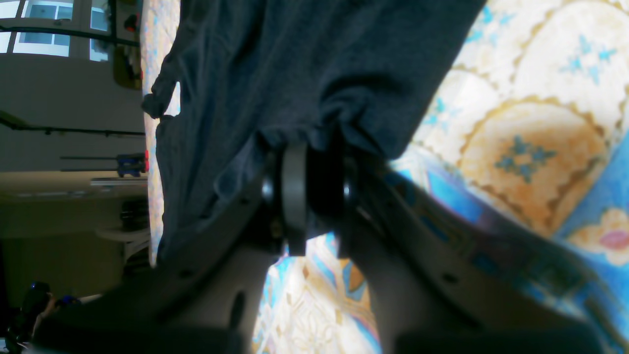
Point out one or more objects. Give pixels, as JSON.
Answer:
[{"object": "fabric", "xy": [319, 58]}]

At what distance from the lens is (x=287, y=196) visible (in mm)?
87
